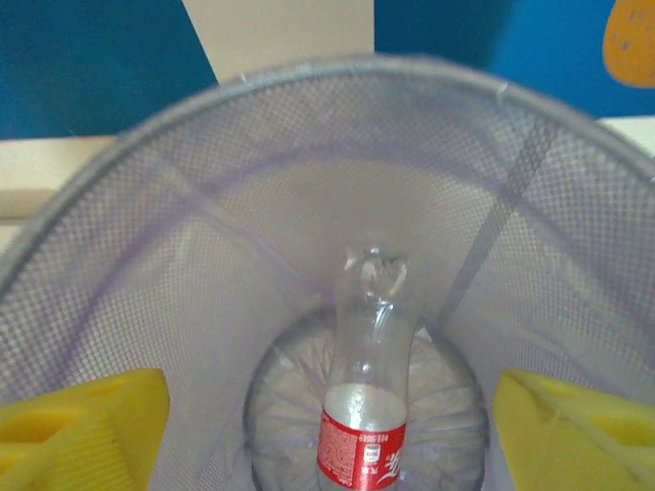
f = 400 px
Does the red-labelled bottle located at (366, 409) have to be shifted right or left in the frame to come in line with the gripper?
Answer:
left
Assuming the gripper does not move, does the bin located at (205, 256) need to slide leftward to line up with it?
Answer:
no
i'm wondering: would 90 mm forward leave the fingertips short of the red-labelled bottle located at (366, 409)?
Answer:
yes
